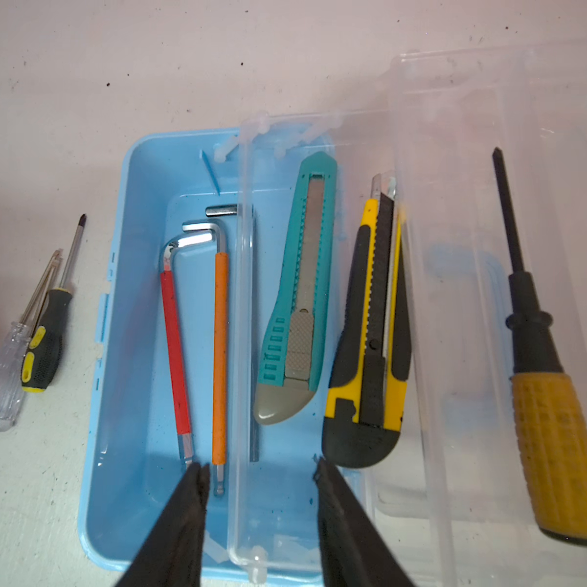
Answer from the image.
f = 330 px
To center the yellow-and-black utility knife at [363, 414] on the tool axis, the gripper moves 5.6cm right and 3.8cm down.
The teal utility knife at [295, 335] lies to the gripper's right.
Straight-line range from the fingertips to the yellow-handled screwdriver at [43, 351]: 25.2cm.
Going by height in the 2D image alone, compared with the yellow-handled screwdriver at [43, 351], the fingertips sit lower.
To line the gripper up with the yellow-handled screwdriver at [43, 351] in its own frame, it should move 17.4cm left and 7.7cm down.
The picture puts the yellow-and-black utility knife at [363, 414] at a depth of 16.5cm.
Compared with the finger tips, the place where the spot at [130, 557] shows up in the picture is lower.
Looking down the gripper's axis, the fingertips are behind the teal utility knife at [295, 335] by 9.1cm.
